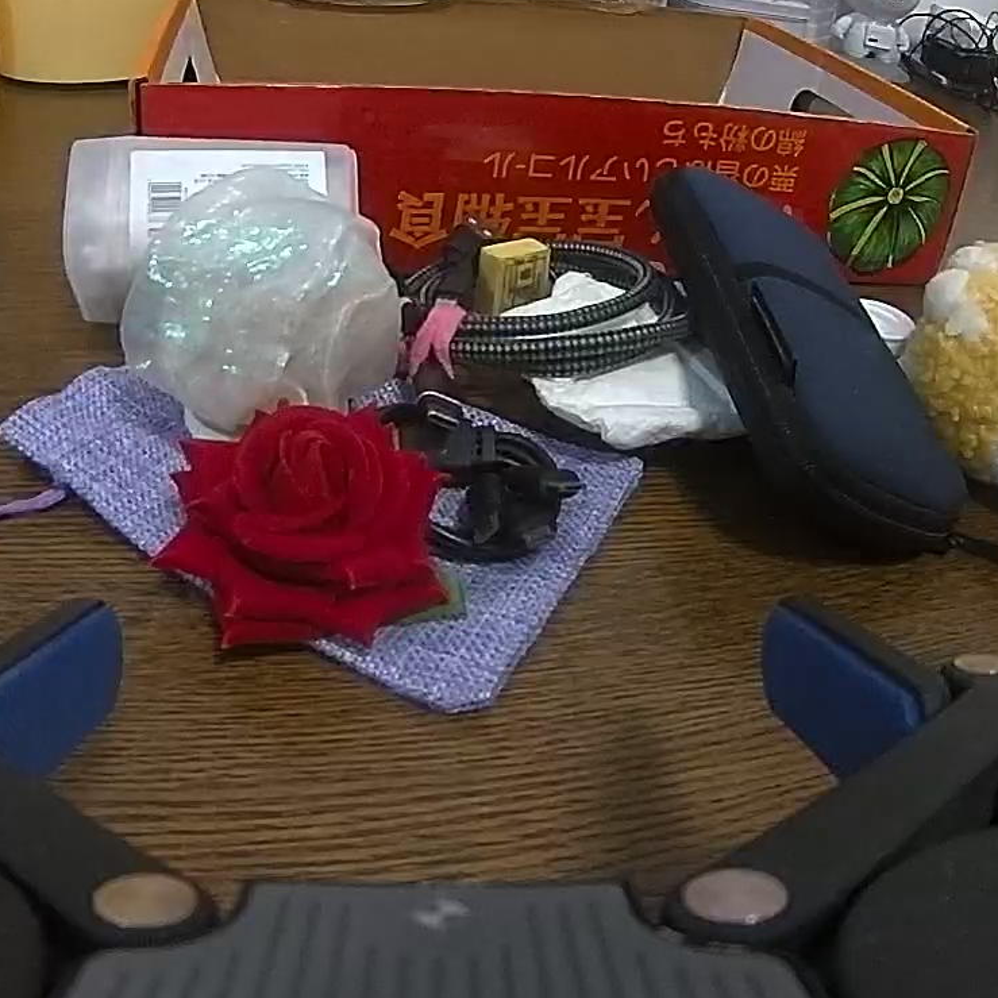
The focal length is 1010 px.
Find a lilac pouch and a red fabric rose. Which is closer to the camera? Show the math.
Lilac pouch: pixel (108, 434), depth: about 24.6 cm
Red fabric rose: pixel (303, 538), depth: about 19.0 cm
Depths: 19.0 < 24.6
Closer: red fabric rose
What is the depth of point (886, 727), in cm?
10.0
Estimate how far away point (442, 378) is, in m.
0.271
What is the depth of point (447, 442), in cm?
25.4
